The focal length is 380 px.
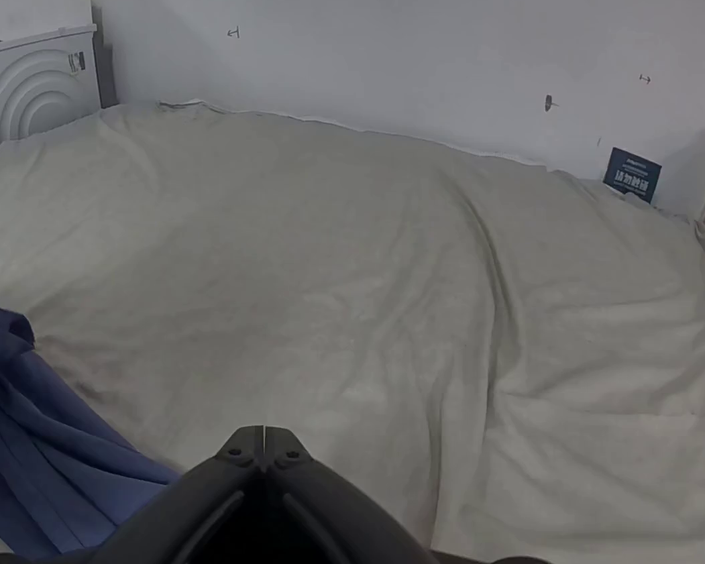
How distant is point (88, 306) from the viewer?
34.5cm

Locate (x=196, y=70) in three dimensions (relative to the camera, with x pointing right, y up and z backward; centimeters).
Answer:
(-52.8, 76.5, -114.6)

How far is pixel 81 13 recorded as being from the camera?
0.956m

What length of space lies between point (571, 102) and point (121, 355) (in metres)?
1.155

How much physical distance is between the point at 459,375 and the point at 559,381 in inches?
4.36

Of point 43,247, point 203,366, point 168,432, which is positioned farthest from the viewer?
point 43,247

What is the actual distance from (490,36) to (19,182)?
1.209 metres

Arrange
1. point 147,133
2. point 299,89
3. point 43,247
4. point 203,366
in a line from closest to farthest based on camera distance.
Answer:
point 203,366 → point 43,247 → point 147,133 → point 299,89

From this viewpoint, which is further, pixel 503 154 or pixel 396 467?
pixel 503 154

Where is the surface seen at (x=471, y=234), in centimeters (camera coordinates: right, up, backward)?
(17.9, 6.8, -55.6)

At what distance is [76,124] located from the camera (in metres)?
0.890

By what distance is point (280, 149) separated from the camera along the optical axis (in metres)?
0.770

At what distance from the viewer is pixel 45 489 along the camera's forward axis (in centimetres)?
17.4

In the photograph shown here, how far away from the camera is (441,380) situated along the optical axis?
1.117ft

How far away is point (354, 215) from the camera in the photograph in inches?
22.08

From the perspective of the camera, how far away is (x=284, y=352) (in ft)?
1.125

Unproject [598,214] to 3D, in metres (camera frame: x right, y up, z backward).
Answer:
(0.530, 0.131, -0.712)

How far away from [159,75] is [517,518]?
1604mm

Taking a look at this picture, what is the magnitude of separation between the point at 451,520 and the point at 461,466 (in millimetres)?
45

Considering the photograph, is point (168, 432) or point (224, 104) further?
point (224, 104)

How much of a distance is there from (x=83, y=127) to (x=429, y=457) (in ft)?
3.883

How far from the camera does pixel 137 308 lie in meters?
0.355

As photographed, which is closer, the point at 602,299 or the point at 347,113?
the point at 602,299
